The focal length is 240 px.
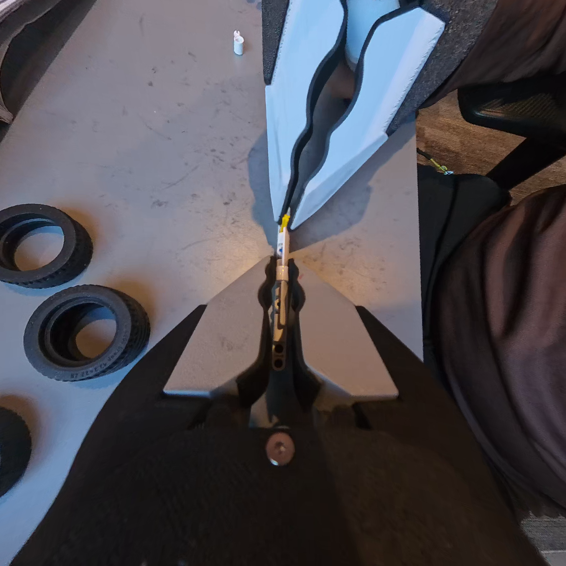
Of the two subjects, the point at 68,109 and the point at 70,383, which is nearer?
the point at 70,383

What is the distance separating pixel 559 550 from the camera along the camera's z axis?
0.821 metres

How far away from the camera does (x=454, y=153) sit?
46.54 inches

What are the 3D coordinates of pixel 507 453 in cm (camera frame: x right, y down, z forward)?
(20.8, 15.8, 22.0)

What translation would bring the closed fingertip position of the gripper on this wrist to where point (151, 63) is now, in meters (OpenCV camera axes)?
(-0.095, -0.143, 0.019)

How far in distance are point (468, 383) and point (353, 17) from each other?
0.292m

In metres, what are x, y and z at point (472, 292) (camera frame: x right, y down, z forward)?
(0.189, 0.009, 0.237)

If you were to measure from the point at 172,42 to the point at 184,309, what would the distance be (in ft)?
0.666

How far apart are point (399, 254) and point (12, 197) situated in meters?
0.243

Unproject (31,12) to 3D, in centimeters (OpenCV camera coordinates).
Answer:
(-14.9, -16.0, 14.1)

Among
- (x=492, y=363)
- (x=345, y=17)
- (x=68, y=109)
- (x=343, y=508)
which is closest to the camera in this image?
(x=343, y=508)

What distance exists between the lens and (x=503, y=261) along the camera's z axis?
0.224 metres

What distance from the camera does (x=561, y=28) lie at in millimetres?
197

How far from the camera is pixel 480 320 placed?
0.224 m

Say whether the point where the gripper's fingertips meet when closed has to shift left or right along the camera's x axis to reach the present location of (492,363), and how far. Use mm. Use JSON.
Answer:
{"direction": "right", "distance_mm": 186}

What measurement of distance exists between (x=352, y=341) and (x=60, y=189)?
18.1 cm

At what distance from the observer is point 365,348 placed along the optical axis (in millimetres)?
77

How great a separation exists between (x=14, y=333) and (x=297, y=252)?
157 millimetres

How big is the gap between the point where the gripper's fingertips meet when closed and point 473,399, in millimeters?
235

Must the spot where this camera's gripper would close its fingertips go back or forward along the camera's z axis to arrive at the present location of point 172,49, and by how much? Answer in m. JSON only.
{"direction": "forward", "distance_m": 0.025}

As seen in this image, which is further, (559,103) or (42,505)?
(559,103)

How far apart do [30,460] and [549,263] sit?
354 mm

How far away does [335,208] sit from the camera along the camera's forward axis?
0.571 ft

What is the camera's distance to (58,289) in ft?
0.415

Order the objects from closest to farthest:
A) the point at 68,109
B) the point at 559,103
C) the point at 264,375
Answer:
1. the point at 264,375
2. the point at 68,109
3. the point at 559,103

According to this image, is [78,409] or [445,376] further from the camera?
[445,376]

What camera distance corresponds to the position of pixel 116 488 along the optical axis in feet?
0.145
